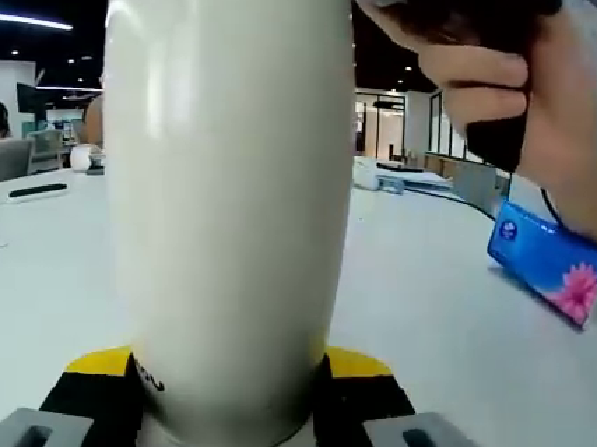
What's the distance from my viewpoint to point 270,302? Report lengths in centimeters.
6.2

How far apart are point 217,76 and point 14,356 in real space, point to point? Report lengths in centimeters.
15.7

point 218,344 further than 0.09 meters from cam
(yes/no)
No

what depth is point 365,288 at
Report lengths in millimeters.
201

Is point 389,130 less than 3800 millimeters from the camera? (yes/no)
No

